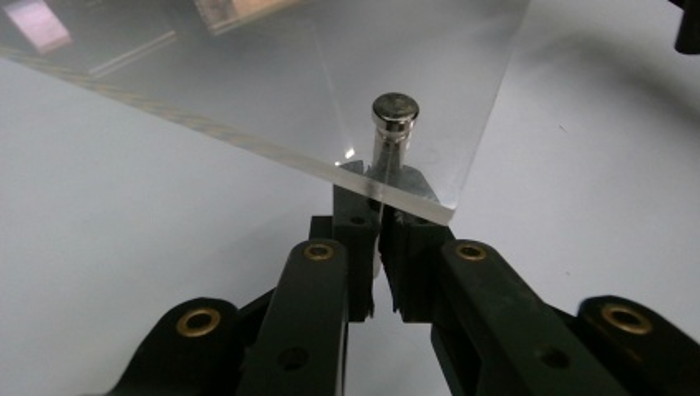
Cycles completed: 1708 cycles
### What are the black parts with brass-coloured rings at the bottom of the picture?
They are the linkages of the gripper's fingers.

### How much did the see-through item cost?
Can't tell from the photo.

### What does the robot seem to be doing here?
It seems to be gripping a silver standoff at the corner of a clear plate.

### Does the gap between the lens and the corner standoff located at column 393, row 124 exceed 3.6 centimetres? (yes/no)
Yes

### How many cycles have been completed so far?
1708 cycles have been completed.

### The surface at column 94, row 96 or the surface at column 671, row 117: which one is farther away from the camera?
The surface at column 671, row 117

